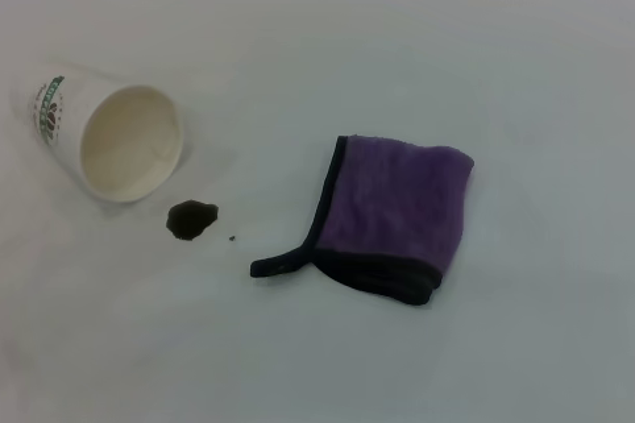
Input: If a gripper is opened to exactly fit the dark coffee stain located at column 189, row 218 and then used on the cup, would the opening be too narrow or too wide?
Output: too narrow
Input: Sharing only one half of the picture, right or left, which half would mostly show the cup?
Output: left
